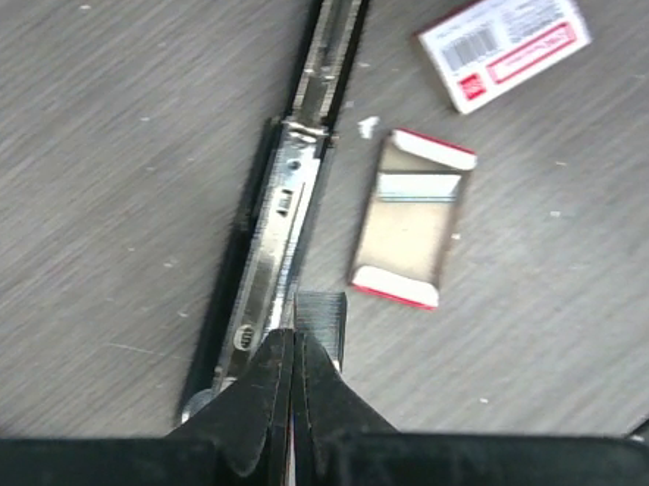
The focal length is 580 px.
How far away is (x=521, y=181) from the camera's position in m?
0.271

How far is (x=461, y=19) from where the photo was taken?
0.256m

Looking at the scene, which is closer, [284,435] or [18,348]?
[284,435]

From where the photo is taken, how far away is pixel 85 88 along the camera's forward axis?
244 millimetres

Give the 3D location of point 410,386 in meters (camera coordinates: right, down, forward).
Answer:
(0.039, 0.066, 0.262)

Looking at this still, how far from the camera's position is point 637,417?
27.8cm

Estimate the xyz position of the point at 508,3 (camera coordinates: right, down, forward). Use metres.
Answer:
(0.080, -0.104, 0.260)

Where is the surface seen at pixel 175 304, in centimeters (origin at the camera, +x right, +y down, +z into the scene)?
(-6.5, 2.7, 24.8)

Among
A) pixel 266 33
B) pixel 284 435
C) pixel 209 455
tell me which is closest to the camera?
pixel 209 455

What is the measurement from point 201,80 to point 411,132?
0.093m

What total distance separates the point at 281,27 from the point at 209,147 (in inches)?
2.42

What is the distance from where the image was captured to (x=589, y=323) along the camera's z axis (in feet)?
0.903

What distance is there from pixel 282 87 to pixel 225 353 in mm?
118

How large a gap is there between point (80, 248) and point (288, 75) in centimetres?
11.8

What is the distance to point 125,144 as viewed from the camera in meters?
0.246

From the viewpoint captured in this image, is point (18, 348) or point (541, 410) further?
point (541, 410)

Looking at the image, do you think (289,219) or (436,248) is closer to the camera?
(289,219)

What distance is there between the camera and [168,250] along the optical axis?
248 millimetres

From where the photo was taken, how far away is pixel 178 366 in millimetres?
247

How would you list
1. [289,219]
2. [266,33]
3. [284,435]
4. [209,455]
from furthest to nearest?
[266,33]
[289,219]
[284,435]
[209,455]

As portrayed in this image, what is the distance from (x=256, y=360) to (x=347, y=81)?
5.95 inches

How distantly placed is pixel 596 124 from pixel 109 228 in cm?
22.7

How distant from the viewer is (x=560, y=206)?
0.274m
